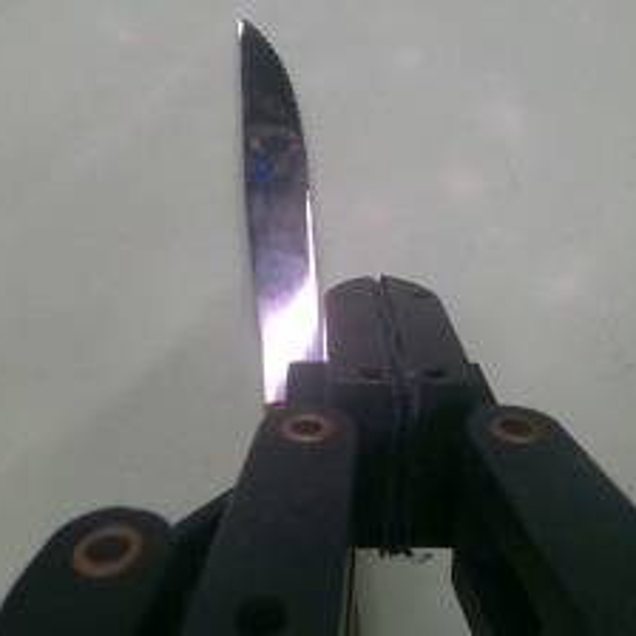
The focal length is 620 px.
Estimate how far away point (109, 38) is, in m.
0.166
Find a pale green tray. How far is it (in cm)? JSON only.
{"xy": [631, 168], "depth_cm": 16.2}
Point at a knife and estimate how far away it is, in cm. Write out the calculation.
Location: (279, 197)
Endpoints: (249, 213), (311, 208)
Size in pixels = sqrt((311 - 249)^2 + (213 - 208)^2) = 62 px
Physical size: about 1.5 cm
Depth = focal length * physical size / size in pixels = 620 * 1.5 / 62 = 15.0 cm
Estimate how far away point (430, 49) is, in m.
0.173
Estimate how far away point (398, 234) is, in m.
0.149
